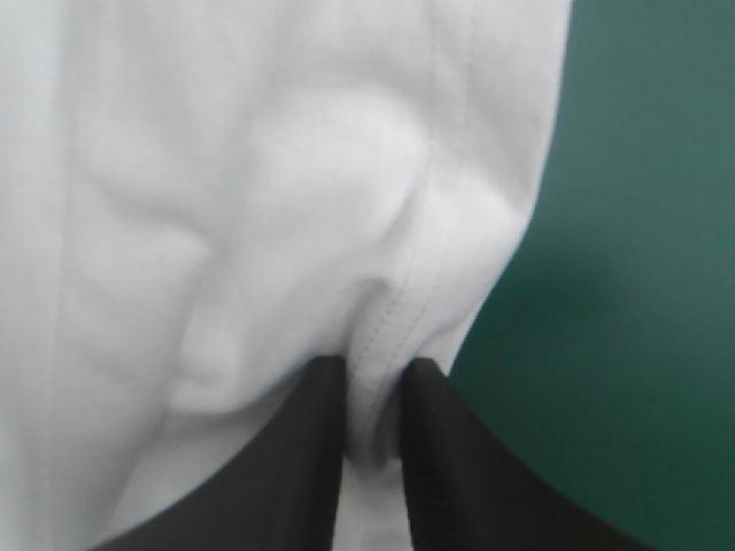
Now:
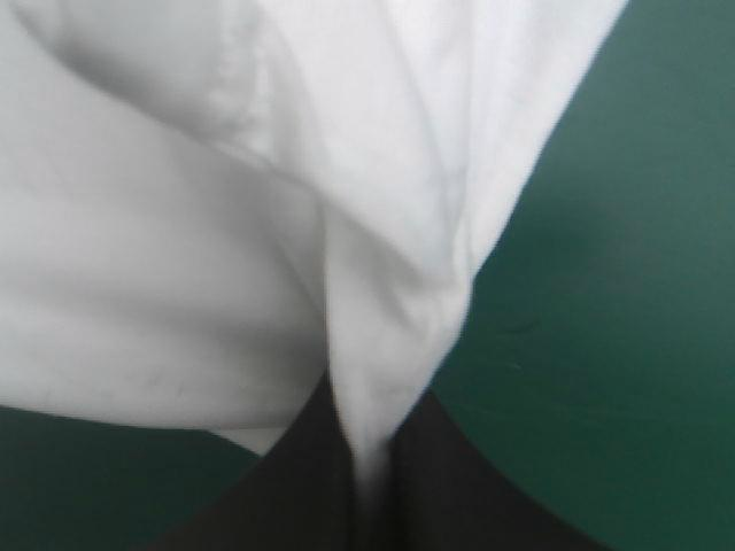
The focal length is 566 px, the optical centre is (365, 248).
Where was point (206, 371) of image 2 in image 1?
out of view
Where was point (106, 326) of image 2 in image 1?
out of view
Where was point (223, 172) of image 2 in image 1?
out of view
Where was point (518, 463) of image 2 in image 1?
out of view
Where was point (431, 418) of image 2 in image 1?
on the gripper
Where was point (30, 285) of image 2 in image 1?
out of view
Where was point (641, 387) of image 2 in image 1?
out of view
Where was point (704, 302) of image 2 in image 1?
out of view
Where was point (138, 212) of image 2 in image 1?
out of view
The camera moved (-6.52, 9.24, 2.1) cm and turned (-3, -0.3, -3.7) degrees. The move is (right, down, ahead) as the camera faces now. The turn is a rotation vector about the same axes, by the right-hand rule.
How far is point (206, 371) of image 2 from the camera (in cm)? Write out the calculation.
Match in image 1: out of view, so can't triangulate
Estimated depth ~ 13.5 cm
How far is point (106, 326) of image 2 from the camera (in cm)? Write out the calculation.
Match in image 1: out of view, so can't triangulate
Estimated depth ~ 13.1 cm
